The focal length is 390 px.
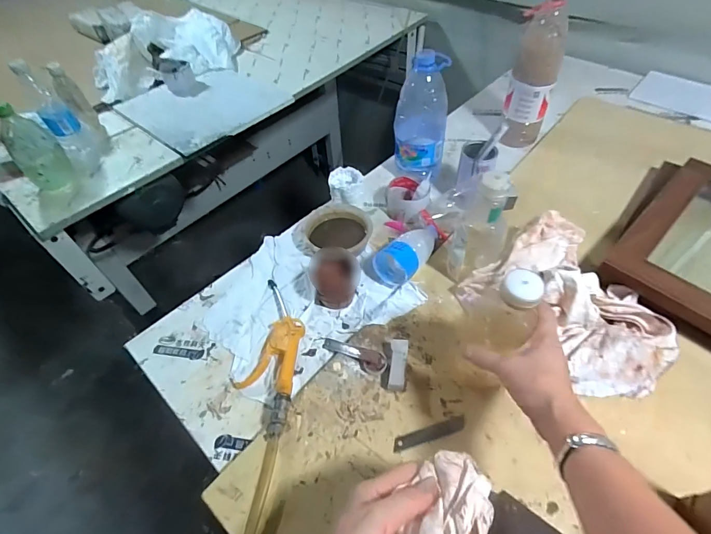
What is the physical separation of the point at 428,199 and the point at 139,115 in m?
0.81

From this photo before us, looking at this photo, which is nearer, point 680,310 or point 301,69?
point 680,310

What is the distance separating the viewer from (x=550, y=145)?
2.928 ft

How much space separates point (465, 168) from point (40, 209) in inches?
34.65

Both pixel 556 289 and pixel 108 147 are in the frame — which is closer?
pixel 556 289

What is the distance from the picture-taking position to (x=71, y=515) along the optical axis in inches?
48.86

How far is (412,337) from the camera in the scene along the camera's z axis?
0.58 metres

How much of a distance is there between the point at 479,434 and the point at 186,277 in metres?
1.75

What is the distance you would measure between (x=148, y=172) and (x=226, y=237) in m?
1.13

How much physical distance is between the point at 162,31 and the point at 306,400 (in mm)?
1310

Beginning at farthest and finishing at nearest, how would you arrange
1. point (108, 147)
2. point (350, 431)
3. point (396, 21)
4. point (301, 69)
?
point (396, 21), point (301, 69), point (108, 147), point (350, 431)

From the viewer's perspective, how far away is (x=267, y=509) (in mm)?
443

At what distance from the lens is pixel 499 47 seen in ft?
4.27

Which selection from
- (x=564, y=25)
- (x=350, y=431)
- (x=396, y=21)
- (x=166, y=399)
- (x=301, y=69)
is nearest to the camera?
(x=350, y=431)

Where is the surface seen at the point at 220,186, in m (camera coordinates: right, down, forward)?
(-0.543, -0.326, 1.558)

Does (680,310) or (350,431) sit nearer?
(350,431)

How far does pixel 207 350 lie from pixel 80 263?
0.53 m

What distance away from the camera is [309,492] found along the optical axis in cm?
46.0

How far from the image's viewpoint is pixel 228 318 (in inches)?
24.95

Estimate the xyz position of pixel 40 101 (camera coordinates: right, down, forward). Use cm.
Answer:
(-71.3, -37.4, 87.3)

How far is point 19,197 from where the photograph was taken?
82.5 centimetres

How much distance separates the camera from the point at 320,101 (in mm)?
1779

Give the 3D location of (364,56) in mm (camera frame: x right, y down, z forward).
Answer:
(30, -690, 1269)
